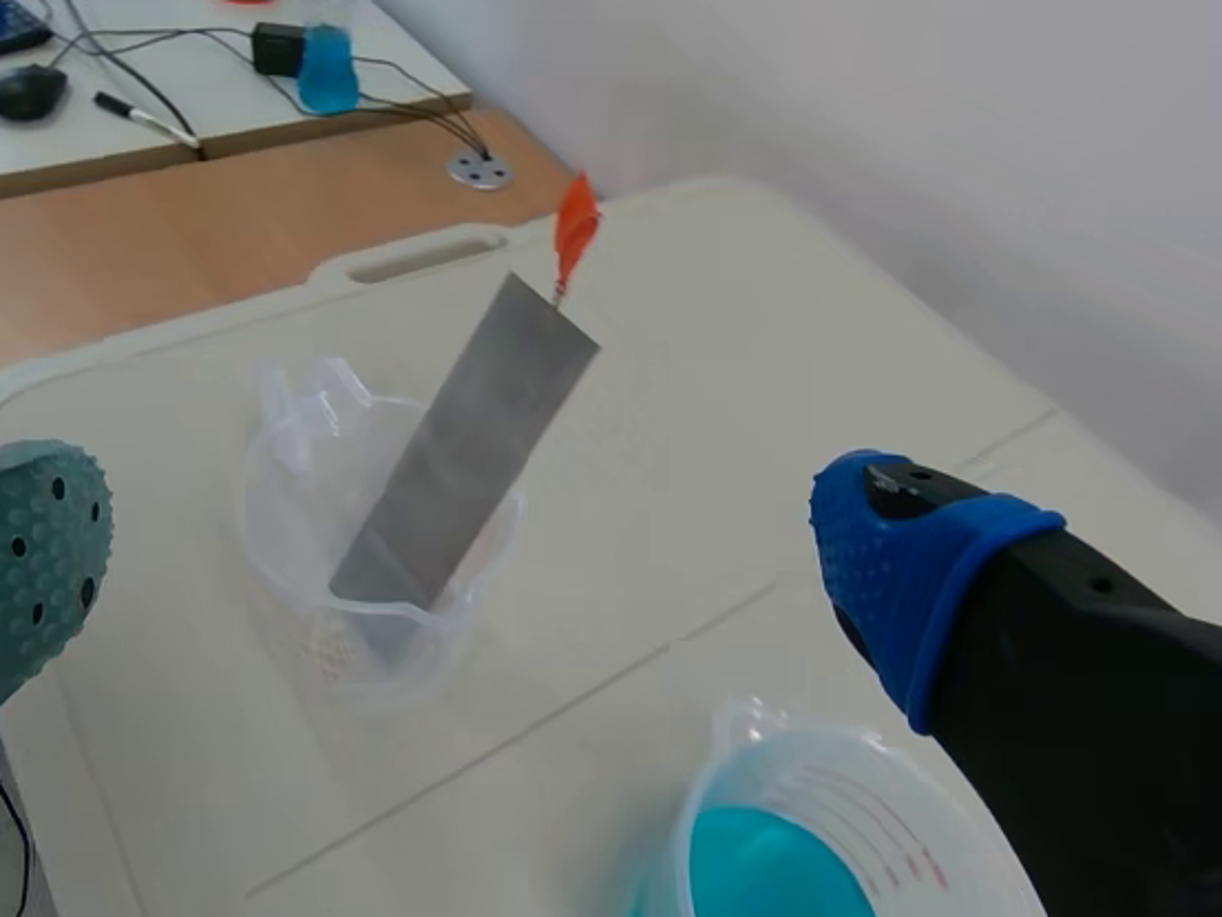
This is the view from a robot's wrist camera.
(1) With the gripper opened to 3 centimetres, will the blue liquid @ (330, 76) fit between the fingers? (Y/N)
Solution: N
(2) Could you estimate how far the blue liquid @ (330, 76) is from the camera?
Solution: It's 0.952 metres away.
